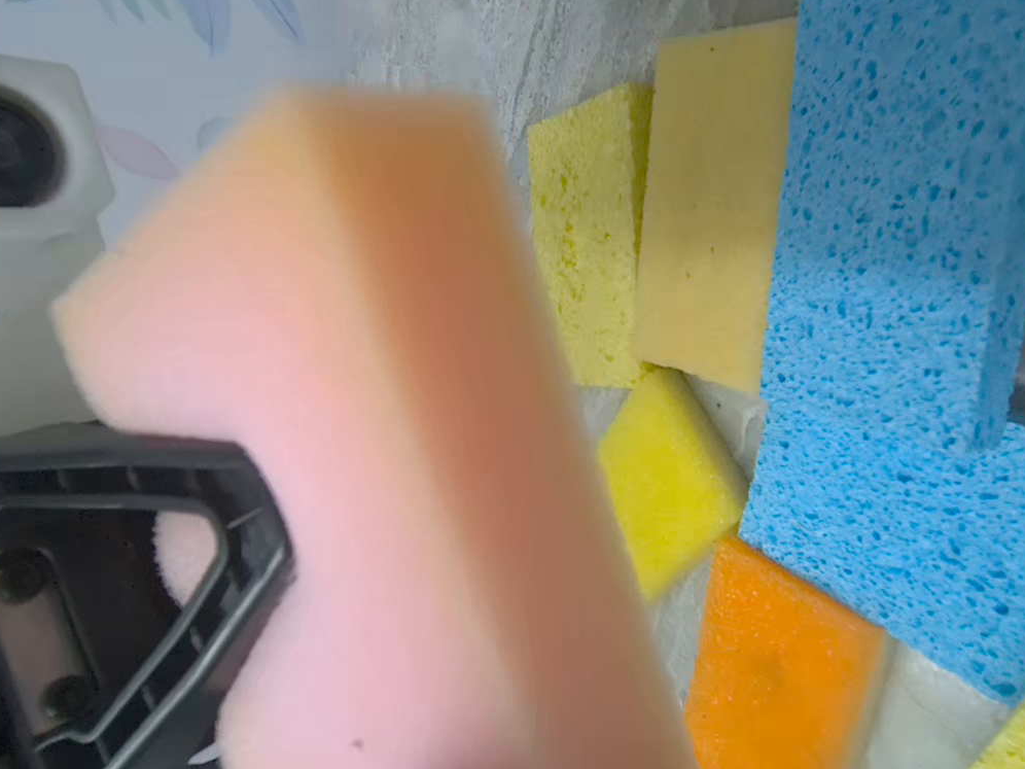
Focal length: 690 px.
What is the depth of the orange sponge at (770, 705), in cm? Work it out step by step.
Real span ≈ 6.9 cm
Endpoints: (693, 681), (863, 734)
Span in pixels = √((863 - 693)² + (734 - 681)²) = 178 px
Distance = focal length · real span / span in pixels = 690 · 6.9 / 178 = 26.7 cm
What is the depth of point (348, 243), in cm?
6.7
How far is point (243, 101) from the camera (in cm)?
56.8
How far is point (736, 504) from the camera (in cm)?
27.2
